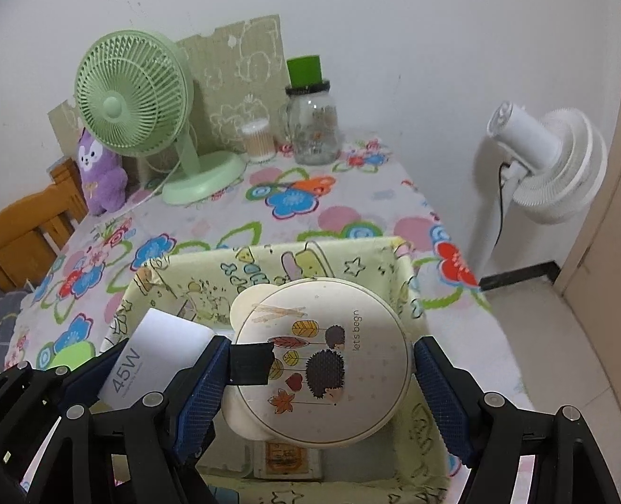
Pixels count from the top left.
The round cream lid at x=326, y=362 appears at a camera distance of 0.106m.
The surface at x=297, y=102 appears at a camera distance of 0.419m.
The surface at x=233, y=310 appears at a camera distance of 0.122m.
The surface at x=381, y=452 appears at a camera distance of 0.154m.
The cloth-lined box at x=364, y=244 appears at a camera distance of 0.181m.
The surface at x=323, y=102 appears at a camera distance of 0.415m.
